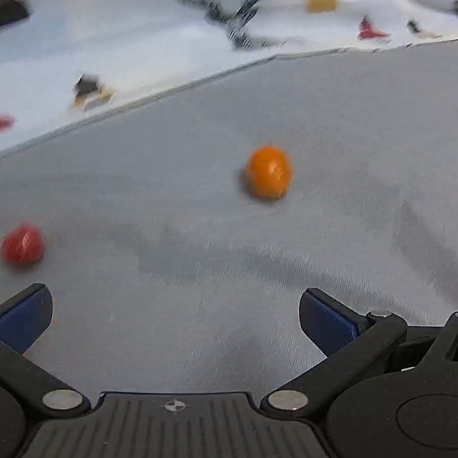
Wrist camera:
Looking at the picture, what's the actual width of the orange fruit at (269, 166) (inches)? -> 1.4 inches
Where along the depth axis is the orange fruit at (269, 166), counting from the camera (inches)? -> 10.7 inches
